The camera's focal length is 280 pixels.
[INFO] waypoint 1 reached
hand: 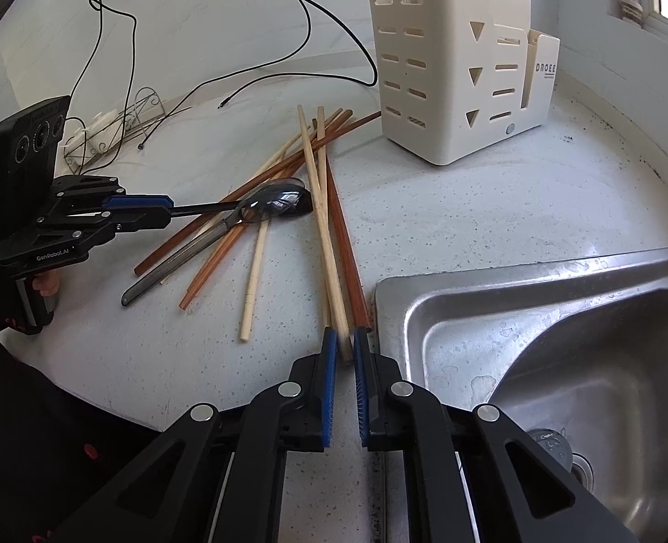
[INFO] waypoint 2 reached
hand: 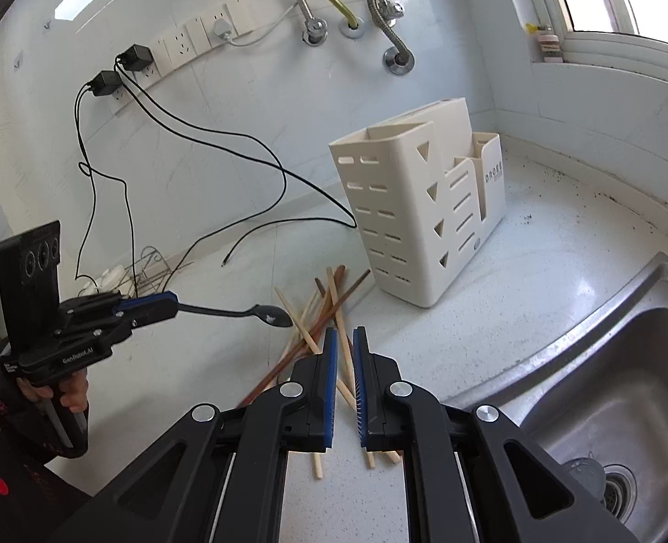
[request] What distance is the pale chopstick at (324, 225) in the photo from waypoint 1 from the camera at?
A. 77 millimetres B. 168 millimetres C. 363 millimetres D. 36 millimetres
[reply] B. 168 millimetres
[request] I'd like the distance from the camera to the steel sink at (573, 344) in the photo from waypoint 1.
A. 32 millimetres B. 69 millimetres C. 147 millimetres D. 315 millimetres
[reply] C. 147 millimetres
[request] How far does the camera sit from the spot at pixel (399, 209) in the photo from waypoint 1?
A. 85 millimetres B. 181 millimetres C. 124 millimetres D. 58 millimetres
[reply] B. 181 millimetres
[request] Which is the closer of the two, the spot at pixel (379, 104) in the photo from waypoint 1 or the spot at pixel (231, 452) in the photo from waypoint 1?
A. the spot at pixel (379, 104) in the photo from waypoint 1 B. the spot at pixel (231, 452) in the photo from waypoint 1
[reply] B. the spot at pixel (231, 452) in the photo from waypoint 1
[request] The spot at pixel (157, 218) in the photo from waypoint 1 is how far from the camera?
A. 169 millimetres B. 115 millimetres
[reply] A. 169 millimetres
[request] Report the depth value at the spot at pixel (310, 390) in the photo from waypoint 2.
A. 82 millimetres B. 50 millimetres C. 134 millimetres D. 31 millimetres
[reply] A. 82 millimetres
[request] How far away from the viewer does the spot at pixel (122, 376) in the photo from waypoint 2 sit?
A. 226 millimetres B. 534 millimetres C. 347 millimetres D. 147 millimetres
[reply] C. 347 millimetres
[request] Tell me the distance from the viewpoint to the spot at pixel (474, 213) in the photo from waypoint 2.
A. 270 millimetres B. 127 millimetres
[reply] A. 270 millimetres
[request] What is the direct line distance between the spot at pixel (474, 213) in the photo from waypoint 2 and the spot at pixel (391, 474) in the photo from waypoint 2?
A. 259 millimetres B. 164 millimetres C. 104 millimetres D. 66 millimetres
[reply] A. 259 millimetres
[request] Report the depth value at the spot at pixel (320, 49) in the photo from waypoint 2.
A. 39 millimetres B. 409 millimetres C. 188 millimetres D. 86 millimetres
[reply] B. 409 millimetres
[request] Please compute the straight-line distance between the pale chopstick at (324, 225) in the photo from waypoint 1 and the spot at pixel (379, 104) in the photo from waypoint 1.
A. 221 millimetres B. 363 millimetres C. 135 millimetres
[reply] A. 221 millimetres
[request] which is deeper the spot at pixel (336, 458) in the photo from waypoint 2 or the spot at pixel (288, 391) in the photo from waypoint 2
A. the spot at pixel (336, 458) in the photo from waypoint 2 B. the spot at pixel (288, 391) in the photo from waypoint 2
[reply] A. the spot at pixel (336, 458) in the photo from waypoint 2
